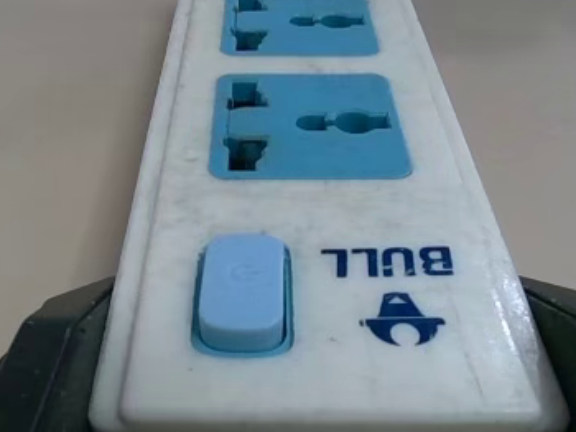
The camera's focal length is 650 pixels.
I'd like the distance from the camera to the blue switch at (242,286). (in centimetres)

About 8.2 cm.

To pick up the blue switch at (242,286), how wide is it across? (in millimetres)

About 11 mm across.

